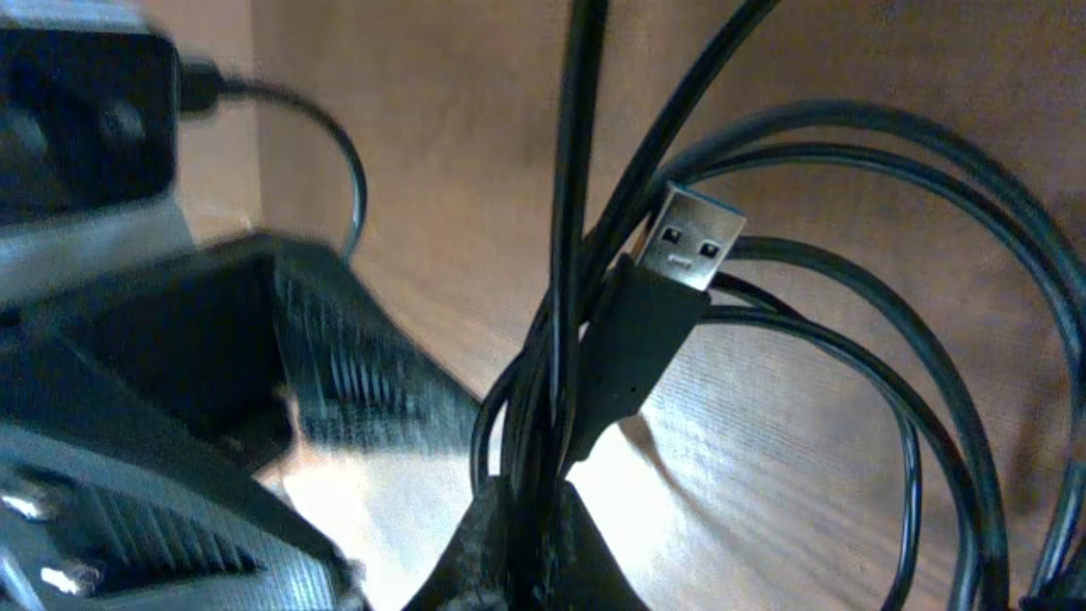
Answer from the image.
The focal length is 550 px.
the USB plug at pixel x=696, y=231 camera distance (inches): 3.5
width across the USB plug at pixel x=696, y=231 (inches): 0.5
